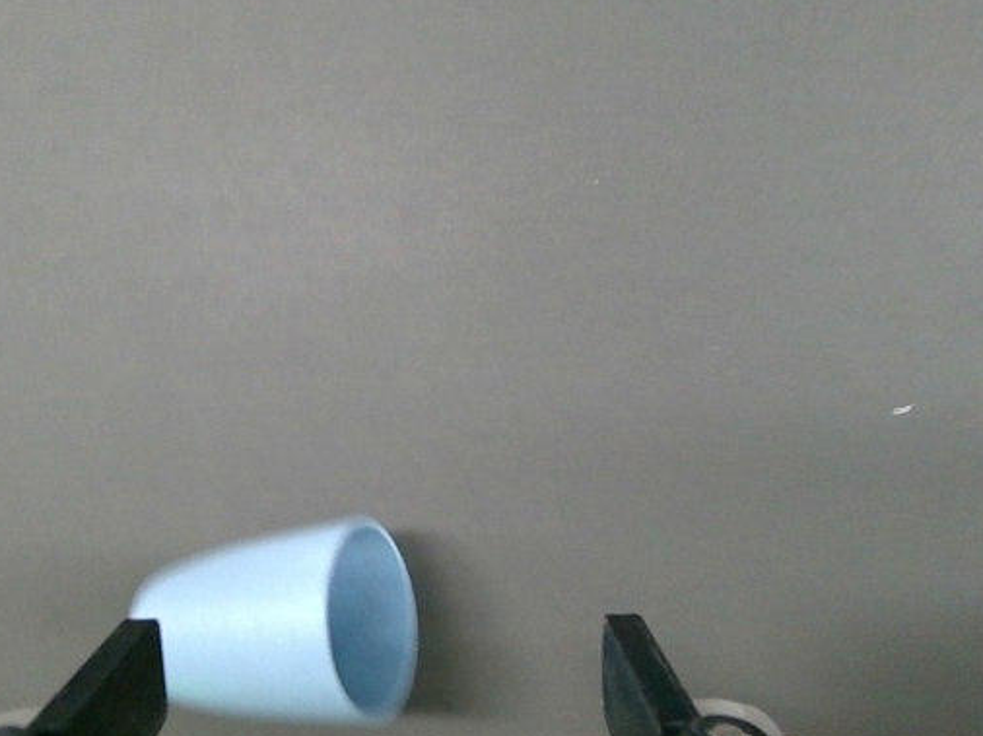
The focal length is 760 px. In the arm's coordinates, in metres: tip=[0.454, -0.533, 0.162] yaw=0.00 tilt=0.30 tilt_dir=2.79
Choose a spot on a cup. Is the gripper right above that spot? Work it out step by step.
Cup: at (284, 618)
Going straight down, the gripper lands at: (521, 526)
Gap right in the image: about -0.078 m
Gap up in the image: about -0.024 m
Image right, in the arm's axes = (cos(yaw), sin(yaw)) = (cos(0.00), sin(0.00)) = (1.000, 0.000)
Image up, in the arm's axes = (-sin(yaw), cos(yaw)) = (0.000, 1.000)
Move = gap right * image right + gap up * image up = -0.078 * (1.000, 0.000) + (-0.024) * (0.000, 1.000) = (-0.078, -0.024) m
New position = tip + move = (0.454, -0.533) + (-0.078, -0.024) = (0.376, -0.557) m
Distance to move = sqrt((-0.078)^2 + (-0.024)^2) = 0.082 m
Lined up (within 0.02 m)? 0.082 >= 0.02, so no
